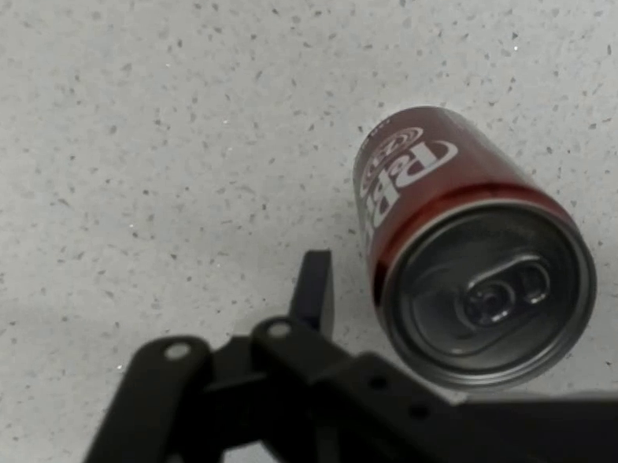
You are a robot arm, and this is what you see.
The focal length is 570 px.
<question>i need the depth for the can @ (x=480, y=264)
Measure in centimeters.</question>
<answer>13.9 centimeters.</answer>
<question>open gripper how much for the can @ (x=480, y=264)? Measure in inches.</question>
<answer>2.0 inches.</answer>
